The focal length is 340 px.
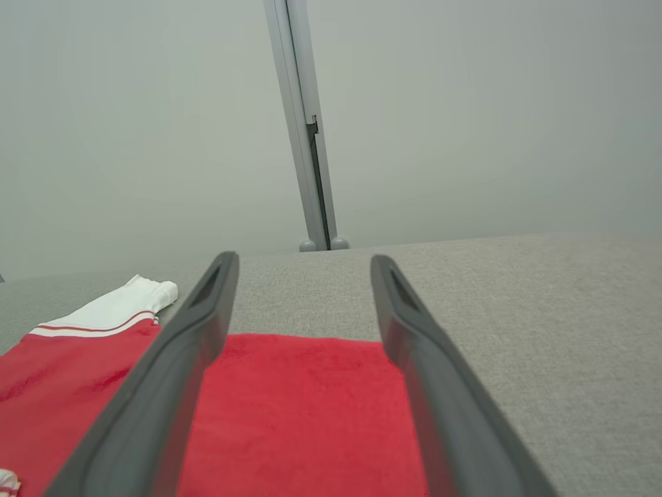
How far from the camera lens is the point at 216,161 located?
0.684m

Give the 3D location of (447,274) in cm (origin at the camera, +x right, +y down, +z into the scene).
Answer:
(12.0, 2.6, 35.7)

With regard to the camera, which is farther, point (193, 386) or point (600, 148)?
point (600, 148)

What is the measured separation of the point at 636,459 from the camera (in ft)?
0.598

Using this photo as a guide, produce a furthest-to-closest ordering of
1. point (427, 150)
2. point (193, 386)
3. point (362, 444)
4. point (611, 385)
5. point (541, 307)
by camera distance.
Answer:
point (427, 150) → point (541, 307) → point (611, 385) → point (362, 444) → point (193, 386)

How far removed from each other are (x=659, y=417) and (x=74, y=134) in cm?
96.7

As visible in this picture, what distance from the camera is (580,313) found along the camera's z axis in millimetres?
284

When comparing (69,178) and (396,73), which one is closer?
(396,73)

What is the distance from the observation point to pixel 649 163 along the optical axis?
0.604m

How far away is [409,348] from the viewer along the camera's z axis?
78 mm

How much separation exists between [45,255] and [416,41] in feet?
3.404

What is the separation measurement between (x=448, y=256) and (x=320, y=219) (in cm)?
38.1

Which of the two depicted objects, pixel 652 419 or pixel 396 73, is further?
pixel 396 73

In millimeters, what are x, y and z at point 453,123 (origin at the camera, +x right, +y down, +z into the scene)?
(219, -224, 610)

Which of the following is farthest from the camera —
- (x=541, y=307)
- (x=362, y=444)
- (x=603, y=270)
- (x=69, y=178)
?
(x=69, y=178)

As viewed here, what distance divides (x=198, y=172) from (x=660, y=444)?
74.4 centimetres

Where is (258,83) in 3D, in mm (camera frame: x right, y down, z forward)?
(-134, -306, 607)

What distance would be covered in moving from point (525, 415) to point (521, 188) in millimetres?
547

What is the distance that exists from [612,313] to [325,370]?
239mm

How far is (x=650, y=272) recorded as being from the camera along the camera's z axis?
327mm

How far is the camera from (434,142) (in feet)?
2.060

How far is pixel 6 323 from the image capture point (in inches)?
15.06

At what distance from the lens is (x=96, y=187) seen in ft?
2.435
